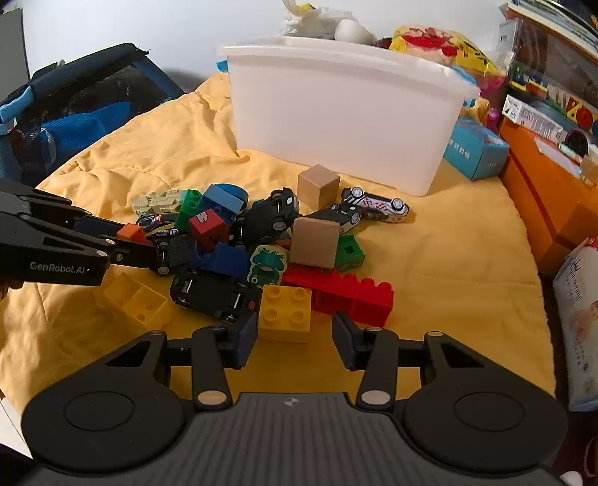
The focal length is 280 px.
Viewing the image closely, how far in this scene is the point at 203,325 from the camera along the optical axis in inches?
6.87

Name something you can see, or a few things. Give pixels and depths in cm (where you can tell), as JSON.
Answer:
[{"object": "red long brick", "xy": [344, 295], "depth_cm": 17.2}, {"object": "blue-black bag", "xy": [67, 112]}, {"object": "yellow square brick", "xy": [286, 312], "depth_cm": 16.7}, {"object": "teal box", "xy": [475, 148], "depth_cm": 31.6}]

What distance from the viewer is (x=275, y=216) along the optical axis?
19.0 cm

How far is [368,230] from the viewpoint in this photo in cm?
24.3

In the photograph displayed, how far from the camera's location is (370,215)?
0.248 metres

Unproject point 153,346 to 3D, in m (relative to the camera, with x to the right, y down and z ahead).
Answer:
(-0.045, 0.030, 0.076)

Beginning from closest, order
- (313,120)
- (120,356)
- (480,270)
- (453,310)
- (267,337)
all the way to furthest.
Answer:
1. (120,356)
2. (267,337)
3. (453,310)
4. (480,270)
5. (313,120)

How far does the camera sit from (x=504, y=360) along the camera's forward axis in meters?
0.154

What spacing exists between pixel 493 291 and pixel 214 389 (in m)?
0.239

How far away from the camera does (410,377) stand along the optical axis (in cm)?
15.2

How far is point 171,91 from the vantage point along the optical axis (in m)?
0.720

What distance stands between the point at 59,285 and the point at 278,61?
0.942 feet

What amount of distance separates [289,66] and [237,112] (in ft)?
0.295

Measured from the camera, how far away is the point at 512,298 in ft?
0.634

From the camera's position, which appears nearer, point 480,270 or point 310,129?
point 480,270

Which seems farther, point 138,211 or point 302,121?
point 302,121

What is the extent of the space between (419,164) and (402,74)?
0.330ft

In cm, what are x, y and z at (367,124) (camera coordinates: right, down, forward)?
(7.1, -12.4, 24.9)
